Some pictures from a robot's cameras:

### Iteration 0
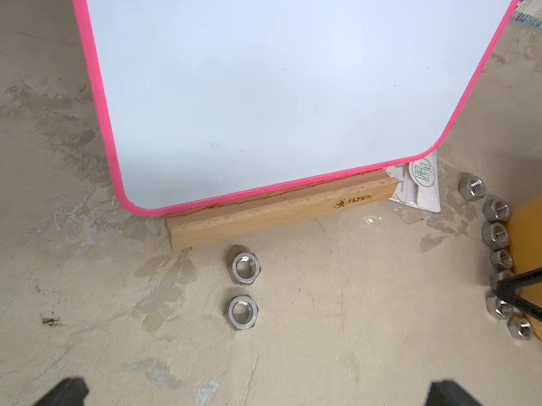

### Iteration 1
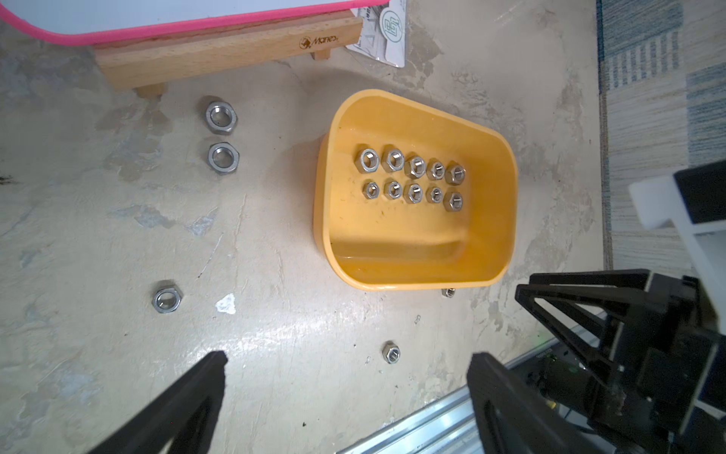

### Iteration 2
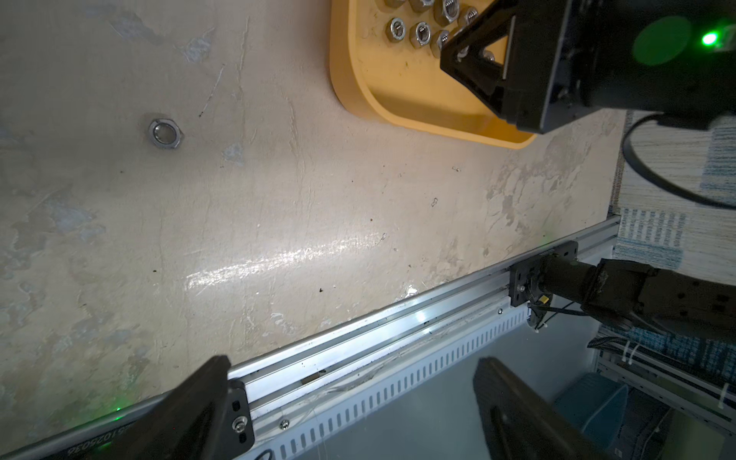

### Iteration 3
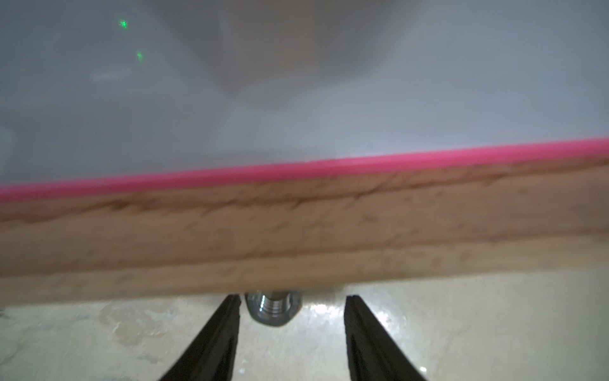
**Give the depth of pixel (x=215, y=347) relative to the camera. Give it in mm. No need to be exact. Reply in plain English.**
It's 68 millimetres away.

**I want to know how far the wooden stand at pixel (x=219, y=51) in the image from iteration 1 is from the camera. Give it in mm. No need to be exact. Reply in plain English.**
The depth is 173 millimetres.

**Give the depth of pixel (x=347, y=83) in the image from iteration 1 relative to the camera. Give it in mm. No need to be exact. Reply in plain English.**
Pixel (x=347, y=83) in the image from iteration 1 sits about 275 millimetres away.

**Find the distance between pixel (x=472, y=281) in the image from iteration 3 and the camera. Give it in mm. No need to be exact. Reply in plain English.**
100 millimetres from the camera.

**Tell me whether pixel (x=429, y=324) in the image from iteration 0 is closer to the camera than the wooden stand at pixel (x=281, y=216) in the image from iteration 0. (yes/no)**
no

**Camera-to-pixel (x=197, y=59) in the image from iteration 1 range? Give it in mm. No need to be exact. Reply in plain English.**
I'd estimate 170 millimetres.

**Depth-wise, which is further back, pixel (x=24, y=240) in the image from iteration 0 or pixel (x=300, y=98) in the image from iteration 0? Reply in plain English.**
Pixel (x=24, y=240) in the image from iteration 0 is the farther one.

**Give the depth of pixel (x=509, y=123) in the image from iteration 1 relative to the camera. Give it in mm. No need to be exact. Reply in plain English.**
The depth is 402 millimetres.

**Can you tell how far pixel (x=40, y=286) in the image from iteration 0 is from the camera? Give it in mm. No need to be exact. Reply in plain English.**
Estimated at 256 millimetres.

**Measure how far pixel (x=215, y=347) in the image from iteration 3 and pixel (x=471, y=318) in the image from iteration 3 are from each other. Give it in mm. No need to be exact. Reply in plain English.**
approx 116 millimetres

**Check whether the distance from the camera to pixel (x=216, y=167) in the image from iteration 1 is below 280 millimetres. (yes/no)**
yes

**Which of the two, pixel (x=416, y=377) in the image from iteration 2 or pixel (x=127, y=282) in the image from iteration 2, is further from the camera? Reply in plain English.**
I'd go with pixel (x=416, y=377) in the image from iteration 2.

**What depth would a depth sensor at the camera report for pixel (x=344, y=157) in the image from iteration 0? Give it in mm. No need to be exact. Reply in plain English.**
It's about 277 millimetres away.

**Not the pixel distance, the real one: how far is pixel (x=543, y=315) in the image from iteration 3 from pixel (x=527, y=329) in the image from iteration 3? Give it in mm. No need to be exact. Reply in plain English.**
Roughly 9 millimetres in a straight line.

